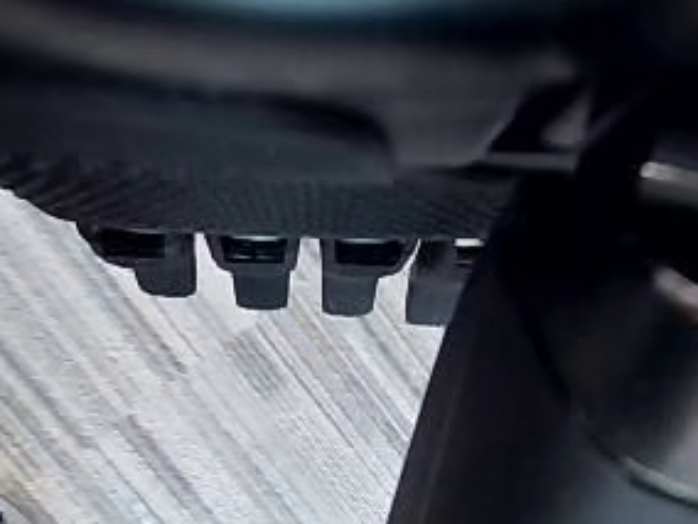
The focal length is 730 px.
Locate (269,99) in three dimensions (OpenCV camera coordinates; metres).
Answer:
(-0.006, -0.011, 0.054)

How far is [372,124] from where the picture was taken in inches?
2.17

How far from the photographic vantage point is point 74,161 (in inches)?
2.48

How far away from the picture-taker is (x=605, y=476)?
45mm

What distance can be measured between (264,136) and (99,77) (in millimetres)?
12

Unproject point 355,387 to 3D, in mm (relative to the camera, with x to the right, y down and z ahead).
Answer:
(5, 109, 632)

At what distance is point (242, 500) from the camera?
1.873ft

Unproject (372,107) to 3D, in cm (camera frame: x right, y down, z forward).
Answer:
(0.2, -1.0, 5.4)

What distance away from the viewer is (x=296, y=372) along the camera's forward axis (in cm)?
61.7

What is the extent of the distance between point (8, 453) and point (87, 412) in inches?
2.51

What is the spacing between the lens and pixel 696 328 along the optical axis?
0.043 metres

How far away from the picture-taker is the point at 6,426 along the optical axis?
0.525 metres

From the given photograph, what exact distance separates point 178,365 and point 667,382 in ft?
1.861

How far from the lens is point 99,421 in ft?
1.802

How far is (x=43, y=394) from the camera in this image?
1.772 ft

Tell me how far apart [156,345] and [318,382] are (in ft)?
0.458
